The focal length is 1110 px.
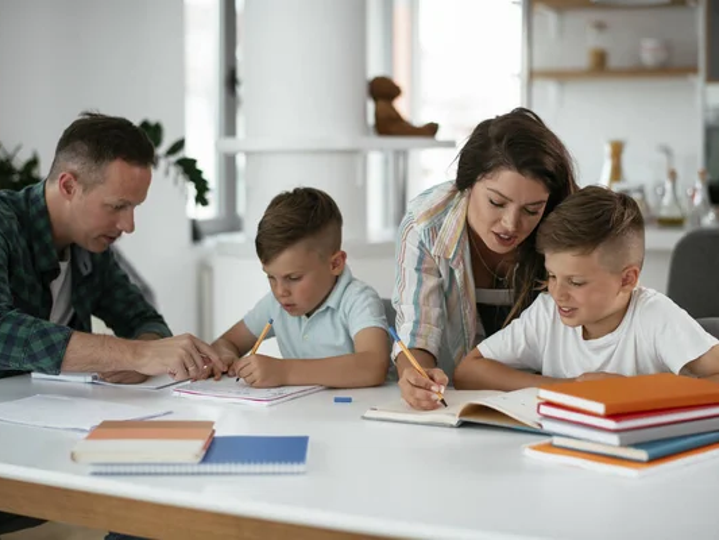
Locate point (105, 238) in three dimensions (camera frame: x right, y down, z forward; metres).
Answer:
(-0.52, -0.06, 2.28)

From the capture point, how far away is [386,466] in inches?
55.7

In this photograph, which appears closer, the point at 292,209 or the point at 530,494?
the point at 530,494

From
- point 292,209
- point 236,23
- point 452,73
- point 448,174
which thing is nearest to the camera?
point 292,209

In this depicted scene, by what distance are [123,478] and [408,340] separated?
0.78m

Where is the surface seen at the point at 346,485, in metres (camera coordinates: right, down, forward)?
(-0.02, 0.26, 1.33)

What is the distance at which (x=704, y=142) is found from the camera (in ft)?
19.2

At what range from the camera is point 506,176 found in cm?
202

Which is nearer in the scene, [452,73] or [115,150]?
[115,150]

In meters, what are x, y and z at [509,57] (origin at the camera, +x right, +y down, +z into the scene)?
(0.91, -1.29, 6.76)

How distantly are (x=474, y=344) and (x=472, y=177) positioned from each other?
338mm

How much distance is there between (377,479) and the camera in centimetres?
135

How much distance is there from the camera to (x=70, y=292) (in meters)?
2.38

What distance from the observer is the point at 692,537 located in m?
1.13

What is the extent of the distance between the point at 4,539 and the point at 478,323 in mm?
1708

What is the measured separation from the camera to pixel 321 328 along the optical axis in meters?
2.22

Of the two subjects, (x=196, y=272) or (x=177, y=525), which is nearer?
(x=177, y=525)

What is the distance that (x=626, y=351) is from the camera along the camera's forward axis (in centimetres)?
187

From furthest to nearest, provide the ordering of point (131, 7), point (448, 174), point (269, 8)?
point (131, 7) → point (269, 8) → point (448, 174)

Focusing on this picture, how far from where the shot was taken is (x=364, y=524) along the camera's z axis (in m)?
1.20

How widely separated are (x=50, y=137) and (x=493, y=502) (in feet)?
10.3

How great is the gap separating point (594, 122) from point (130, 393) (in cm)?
496

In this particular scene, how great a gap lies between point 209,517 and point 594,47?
539 cm
